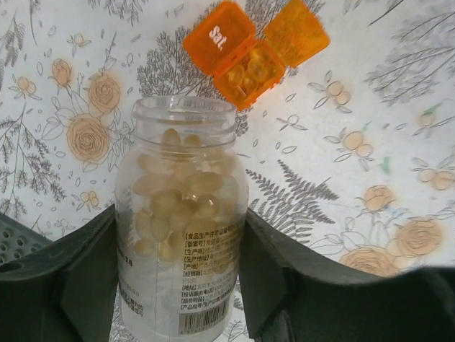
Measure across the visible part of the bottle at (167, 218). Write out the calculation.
True span ~ 4.7 cm
Endpoints: (116, 218), (244, 218)
Span in the image = 244 - 116 = 128 px
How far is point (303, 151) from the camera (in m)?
0.216
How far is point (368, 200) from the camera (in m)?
0.214
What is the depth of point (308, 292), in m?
0.062
